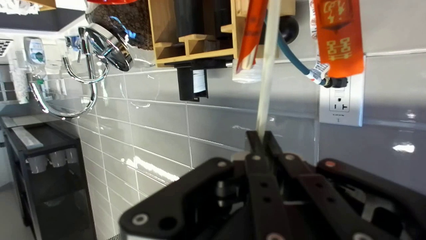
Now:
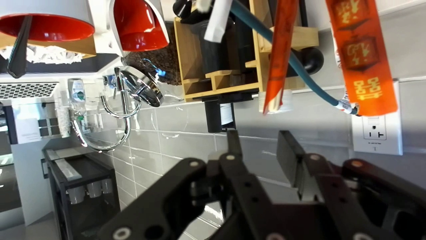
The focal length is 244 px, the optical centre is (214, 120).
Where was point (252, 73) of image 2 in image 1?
[227, 39]
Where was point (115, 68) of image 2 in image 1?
[80, 29]
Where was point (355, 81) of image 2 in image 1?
[327, 41]
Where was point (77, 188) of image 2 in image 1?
[38, 157]
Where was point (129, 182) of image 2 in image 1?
[97, 152]
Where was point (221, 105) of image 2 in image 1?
[194, 72]
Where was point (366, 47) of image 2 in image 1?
[342, 5]
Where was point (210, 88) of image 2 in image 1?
[183, 53]
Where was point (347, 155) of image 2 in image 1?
[312, 125]
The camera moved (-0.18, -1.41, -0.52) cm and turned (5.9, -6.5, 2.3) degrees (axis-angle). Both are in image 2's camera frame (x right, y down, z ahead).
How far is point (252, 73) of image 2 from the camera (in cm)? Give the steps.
In image 1: (227, 39)
Lens distortion: small
With the camera's turn undone = (227, 39) rotated by (-5.9, 6.5, -2.3) degrees = (252, 64)
Disparity in y = 64 − 73 = -9 px, too small to triangulate
Estimated depth ≈ 47.5 cm
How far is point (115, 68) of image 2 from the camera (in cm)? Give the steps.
In image 1: (80, 29)
Lens distortion: small
With the camera's turn undone = (80, 29) rotated by (-5.9, 6.5, -2.3) degrees = (115, 65)
Disparity in y = 65 − 68 = -3 px, too small to triangulate
Estimated depth ≈ 112.4 cm
